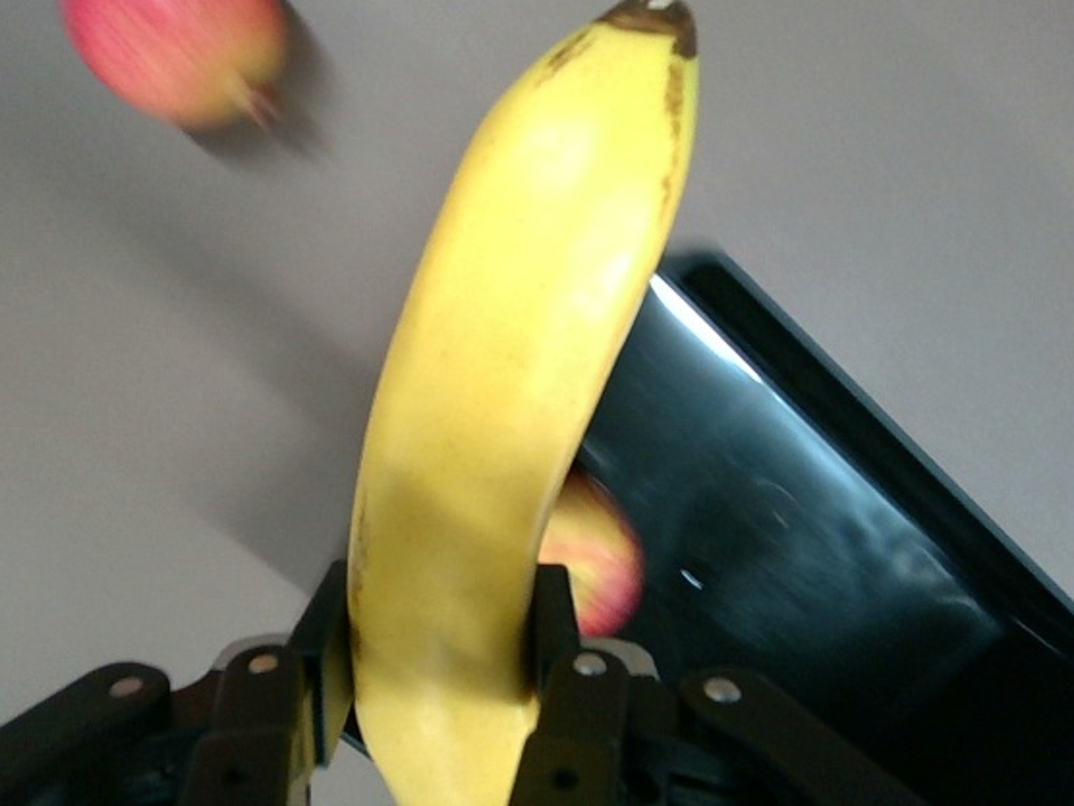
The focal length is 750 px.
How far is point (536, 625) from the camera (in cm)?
13.9
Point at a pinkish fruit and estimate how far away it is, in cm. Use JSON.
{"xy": [170, 14], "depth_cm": 26.5}
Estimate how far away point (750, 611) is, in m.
0.404
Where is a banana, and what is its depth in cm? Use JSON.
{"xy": [553, 225], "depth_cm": 11.1}
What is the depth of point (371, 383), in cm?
36.9
